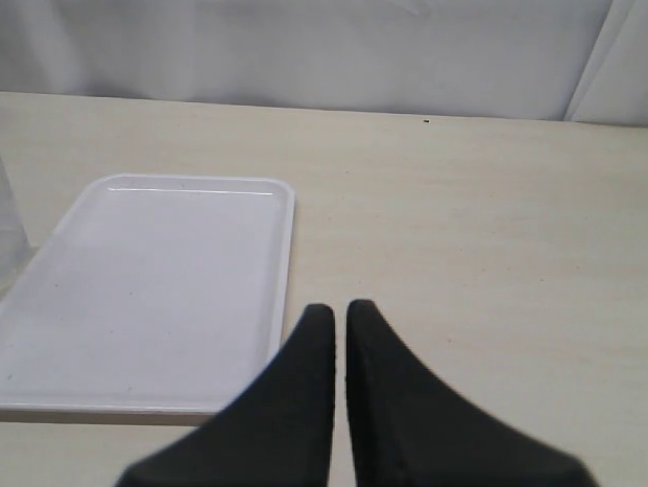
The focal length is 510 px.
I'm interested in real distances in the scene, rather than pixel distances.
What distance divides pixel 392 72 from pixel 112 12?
362mm

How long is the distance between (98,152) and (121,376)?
33.4 cm

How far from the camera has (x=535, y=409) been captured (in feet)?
1.083

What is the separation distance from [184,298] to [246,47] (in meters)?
0.388

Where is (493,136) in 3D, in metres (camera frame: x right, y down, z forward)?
(0.209, -0.133, 0.636)

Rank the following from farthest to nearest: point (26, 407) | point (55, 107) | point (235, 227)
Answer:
point (55, 107) → point (235, 227) → point (26, 407)

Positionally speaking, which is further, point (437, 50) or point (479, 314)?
point (437, 50)

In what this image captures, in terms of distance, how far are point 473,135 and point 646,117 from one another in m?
0.222

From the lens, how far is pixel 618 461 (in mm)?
304

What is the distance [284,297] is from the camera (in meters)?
0.389

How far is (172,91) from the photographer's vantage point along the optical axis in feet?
2.314

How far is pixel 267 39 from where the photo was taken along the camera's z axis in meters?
0.641

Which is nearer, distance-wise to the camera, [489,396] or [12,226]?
[489,396]

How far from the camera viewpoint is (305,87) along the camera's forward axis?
2.226ft

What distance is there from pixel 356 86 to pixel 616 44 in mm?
307

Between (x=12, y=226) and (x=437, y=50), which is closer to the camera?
(x=12, y=226)

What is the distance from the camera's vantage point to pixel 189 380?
0.338m

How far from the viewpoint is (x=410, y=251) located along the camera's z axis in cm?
45.1

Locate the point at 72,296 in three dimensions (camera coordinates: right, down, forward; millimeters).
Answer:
(-192, 40, 396)

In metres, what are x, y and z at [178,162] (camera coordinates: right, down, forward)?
(-0.161, -0.090, 0.567)

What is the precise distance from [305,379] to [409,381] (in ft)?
0.053

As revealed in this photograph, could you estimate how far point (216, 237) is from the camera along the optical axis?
0.458 meters

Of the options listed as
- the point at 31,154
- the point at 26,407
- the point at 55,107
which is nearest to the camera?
the point at 26,407
